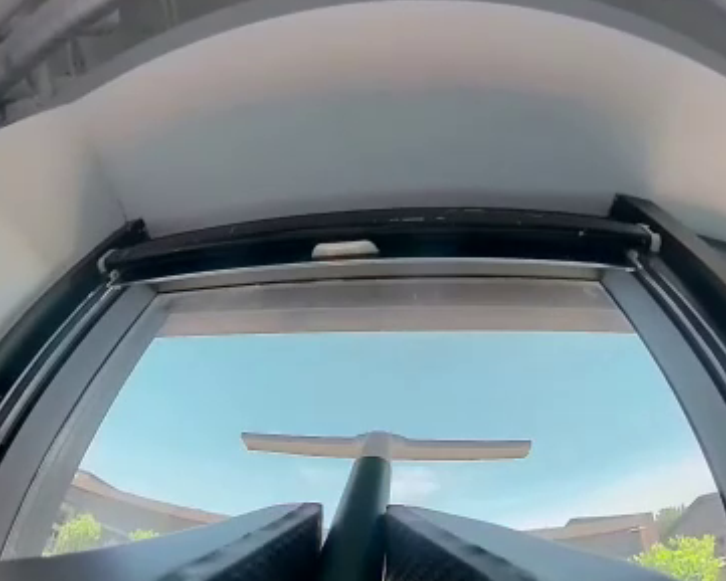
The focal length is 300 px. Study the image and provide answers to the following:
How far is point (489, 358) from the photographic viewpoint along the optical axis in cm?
33.9

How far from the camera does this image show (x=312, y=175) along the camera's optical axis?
0.486 metres

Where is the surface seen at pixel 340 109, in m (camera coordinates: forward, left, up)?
(0.424, 0.030, 0.262)

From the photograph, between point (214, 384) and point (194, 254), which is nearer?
point (214, 384)

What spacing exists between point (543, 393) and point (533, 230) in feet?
0.639

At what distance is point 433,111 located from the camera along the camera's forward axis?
0.416 meters

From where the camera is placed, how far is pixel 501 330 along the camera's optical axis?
0.375 metres

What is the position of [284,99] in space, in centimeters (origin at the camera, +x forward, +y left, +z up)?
(41.8, 11.0, 28.2)

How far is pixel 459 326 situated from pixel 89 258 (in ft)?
1.953

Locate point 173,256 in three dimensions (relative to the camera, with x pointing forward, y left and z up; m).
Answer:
(0.406, 0.272, 0.059)

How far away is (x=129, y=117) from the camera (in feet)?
1.381

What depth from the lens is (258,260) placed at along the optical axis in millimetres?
389

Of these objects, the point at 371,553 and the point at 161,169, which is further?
the point at 161,169

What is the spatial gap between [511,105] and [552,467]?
461mm

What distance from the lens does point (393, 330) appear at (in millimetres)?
393

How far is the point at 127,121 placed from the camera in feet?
1.395

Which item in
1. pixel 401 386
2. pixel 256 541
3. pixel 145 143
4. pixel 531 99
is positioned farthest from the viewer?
pixel 145 143

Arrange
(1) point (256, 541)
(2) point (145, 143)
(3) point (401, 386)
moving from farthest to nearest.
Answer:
(2) point (145, 143), (3) point (401, 386), (1) point (256, 541)

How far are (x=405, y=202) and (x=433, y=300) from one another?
17.6 cm

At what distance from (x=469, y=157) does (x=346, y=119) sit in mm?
188

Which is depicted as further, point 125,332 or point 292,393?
point 125,332

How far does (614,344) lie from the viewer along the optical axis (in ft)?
1.085

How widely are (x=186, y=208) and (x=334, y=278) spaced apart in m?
0.318
